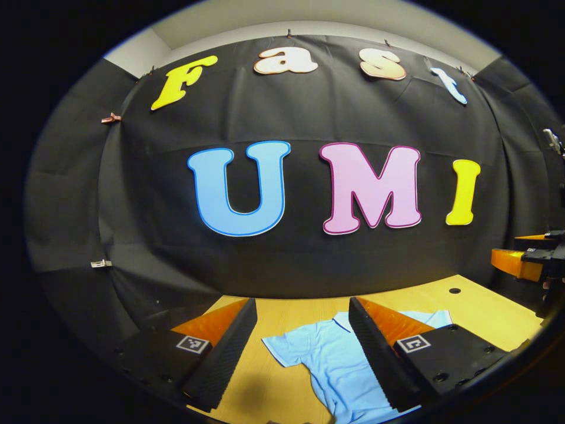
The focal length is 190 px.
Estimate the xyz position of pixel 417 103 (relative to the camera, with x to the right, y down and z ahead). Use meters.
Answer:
(0.506, -0.499, 0.482)

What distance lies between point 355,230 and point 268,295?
0.423 meters

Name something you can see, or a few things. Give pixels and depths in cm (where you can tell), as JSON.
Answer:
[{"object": "bench", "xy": [474, 303]}, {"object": "light blue shirt", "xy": [327, 359], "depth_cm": 31.2}]

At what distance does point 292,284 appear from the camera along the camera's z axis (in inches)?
24.89

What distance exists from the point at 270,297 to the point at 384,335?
0.676 m

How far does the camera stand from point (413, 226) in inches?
21.06

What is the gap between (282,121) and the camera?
0.545 m

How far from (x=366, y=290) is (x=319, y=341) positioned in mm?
319

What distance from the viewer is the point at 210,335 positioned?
0.082 m

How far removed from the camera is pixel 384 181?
525 mm

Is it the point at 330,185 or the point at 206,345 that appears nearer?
the point at 206,345

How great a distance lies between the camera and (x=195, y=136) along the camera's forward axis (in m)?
0.557

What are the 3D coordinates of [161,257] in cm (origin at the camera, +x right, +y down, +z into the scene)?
(-48.1, 19.4, 61.5)

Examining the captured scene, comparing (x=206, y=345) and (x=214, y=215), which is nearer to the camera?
(x=206, y=345)

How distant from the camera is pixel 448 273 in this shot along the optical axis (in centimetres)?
55.0

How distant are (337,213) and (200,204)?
42.4 centimetres

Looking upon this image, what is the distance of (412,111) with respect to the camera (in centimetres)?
49.0
